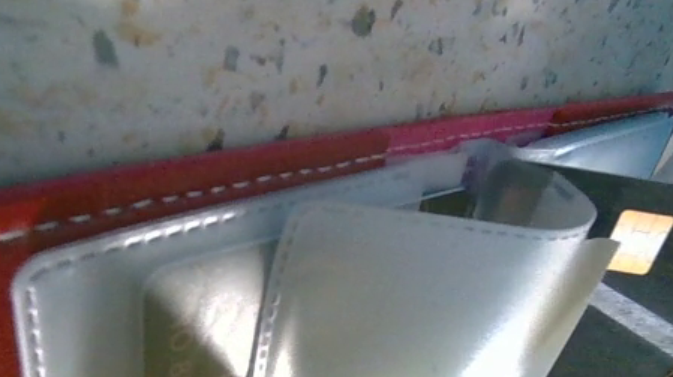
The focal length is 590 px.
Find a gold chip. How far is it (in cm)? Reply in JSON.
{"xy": [642, 240], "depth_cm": 9.4}
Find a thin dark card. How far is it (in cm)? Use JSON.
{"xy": [639, 350], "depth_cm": 10.5}
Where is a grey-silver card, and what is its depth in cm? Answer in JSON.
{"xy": [198, 367], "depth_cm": 6.8}
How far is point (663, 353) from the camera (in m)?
0.105
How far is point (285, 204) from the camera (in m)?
0.066
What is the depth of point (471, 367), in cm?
8.8
